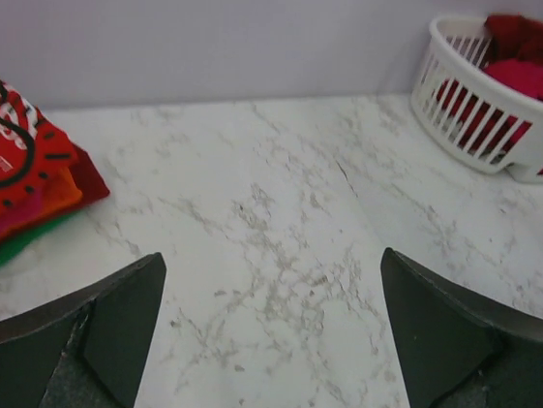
(1) Would you say the surface at (91, 44) or the surface at (302, 58) is farther from the camera?
Solution: The surface at (302, 58)
(2) Where along the depth axis is the surface at (169, 29), counting from the camera (centimeters)? A rough figure will do.
Solution: 60 centimeters
(3) Which of these is closer to the viewer: the surface at (216, 315) or the surface at (114, 135)?
Solution: The surface at (216, 315)
(4) Has the surface at (188, 348) got more than 74 centimeters of space between it and the camera? Return a boolean.
Solution: False
(5) depth of the surface at (147, 350)
(in centimeters) A rough figure will do.
Solution: 13 centimeters
(6) Report the point-to-point distance between the surface at (114, 135) and the surface at (188, 348). (in centimeters) A rough figure will do.
Solution: 38 centimeters
(7) Measure how far the surface at (216, 315) and the surface at (147, 350) are from each other. (in centimeters) A rough figure will do.
Solution: 32 centimeters
